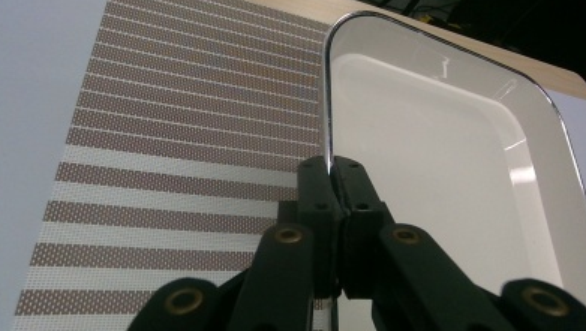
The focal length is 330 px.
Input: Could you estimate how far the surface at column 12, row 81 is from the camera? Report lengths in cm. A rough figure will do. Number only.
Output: 19
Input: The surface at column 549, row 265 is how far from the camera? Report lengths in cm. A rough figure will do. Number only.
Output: 21
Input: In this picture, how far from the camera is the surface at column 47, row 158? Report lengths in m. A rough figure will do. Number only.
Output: 0.18
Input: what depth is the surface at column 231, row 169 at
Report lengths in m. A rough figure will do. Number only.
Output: 0.22
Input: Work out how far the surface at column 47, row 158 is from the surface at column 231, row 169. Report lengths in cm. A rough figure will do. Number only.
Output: 10
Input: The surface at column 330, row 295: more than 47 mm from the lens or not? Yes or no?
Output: Yes.
